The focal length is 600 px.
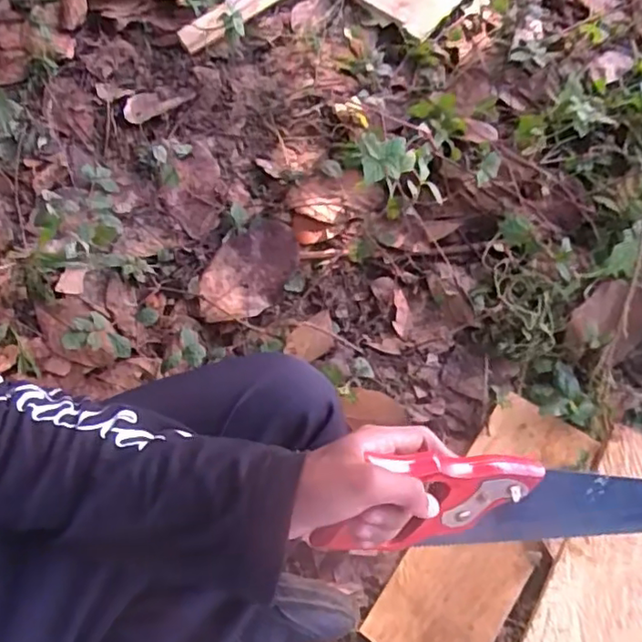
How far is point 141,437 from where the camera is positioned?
40.0 cm

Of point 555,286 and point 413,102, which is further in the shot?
point 413,102

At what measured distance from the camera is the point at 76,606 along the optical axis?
410mm

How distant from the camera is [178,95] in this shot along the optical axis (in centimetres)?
82.8

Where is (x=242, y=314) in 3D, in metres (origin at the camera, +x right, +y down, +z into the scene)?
(-0.096, -0.007, 0.714)

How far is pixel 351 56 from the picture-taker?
0.899m

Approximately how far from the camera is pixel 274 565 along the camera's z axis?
0.397 m

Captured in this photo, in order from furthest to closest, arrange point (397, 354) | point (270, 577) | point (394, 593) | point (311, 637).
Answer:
point (397, 354) > point (394, 593) > point (311, 637) > point (270, 577)

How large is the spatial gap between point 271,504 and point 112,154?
57.9 centimetres

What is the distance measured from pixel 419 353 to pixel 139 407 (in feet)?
1.262

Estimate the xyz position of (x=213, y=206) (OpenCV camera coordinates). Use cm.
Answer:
(-14.2, -14.8, 77.8)

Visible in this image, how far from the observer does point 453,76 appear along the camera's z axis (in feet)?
2.915

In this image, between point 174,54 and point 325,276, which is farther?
point 174,54

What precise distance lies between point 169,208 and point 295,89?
25.9 cm

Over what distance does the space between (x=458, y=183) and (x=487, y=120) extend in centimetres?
14.7

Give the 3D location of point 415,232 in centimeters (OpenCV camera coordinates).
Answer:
(11.3, -10.8, 77.6)

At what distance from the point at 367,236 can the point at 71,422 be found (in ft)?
1.544

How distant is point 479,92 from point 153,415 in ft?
2.203

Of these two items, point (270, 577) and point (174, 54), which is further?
point (174, 54)

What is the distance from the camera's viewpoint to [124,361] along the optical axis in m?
0.675

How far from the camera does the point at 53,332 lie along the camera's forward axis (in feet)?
2.198

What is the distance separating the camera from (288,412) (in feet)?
1.443

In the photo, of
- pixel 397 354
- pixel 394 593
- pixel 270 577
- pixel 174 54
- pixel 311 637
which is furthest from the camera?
pixel 174 54
